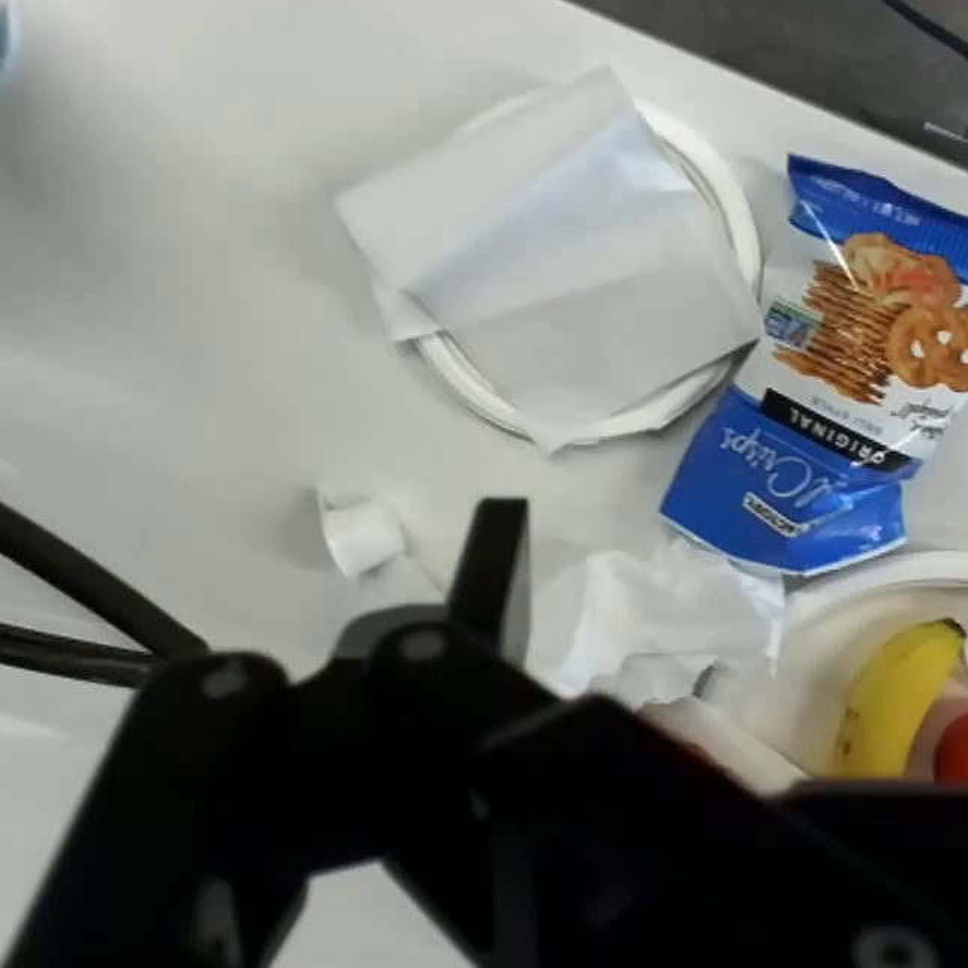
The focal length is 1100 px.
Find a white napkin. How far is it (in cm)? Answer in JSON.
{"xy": [566, 267], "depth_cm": 45.8}
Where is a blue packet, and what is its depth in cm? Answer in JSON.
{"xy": [858, 355], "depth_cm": 44.4}
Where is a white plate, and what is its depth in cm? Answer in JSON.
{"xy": [735, 196], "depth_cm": 45.8}
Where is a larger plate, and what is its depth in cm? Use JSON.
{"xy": [925, 570], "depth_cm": 50.7}
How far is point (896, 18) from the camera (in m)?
1.252
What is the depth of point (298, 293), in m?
0.479
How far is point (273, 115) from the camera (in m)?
0.452
